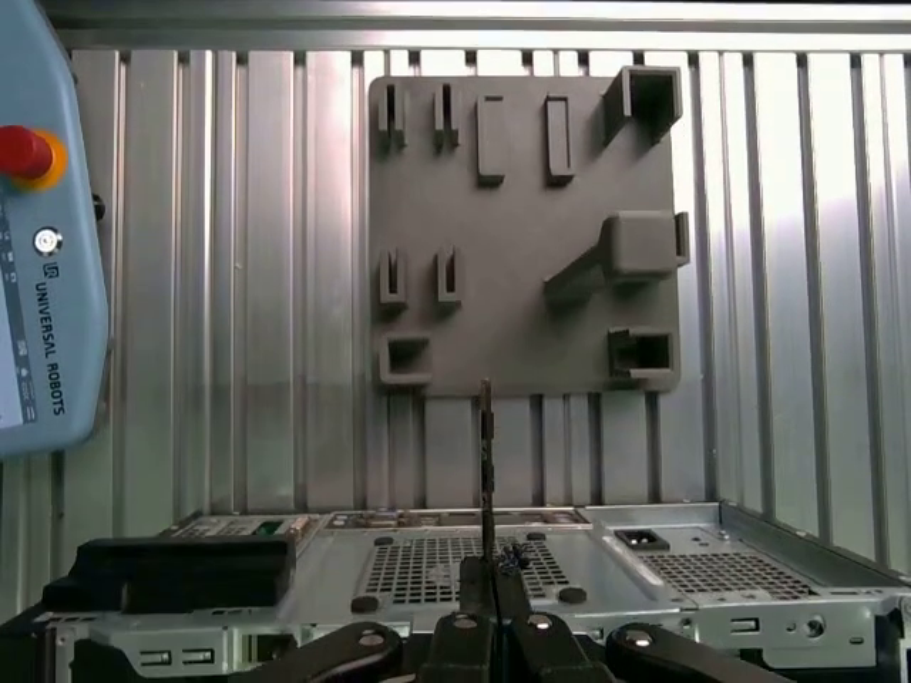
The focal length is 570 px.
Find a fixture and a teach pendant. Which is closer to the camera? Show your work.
Fixture: at (513, 242), depth ≈ 37.9 cm
Teach pendant: at (43, 272), depth ≈ 33.1 cm
Comparison: 33.1 < 37.9
Closer: teach pendant
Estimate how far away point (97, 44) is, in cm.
38.1
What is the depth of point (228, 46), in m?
0.39
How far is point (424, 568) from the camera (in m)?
0.26
